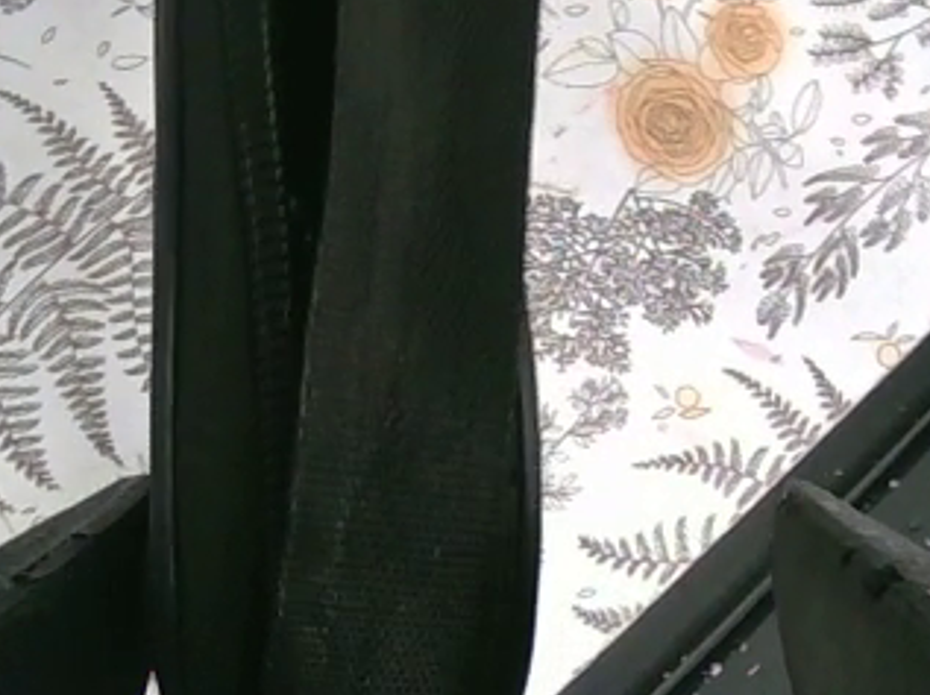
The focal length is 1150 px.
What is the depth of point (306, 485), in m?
0.114
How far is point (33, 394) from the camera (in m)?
0.308
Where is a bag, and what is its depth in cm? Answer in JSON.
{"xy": [368, 80], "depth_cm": 11.1}
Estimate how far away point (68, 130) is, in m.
0.324
